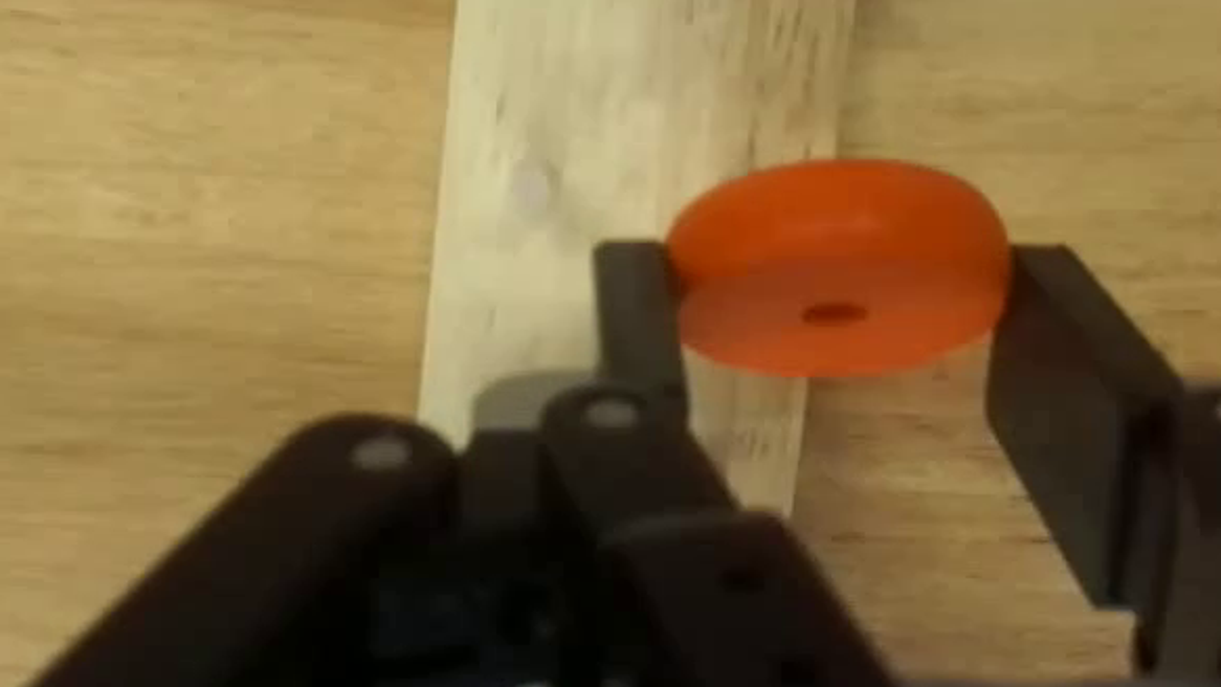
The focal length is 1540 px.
Determine whether the orange disk @ (842, 220) is wider than 4.8 centimeters. Answer: No.
distance camera the orange disk @ (842, 220)
(Unit: centimeters) A rough figure will do. Answer: 15 centimeters.
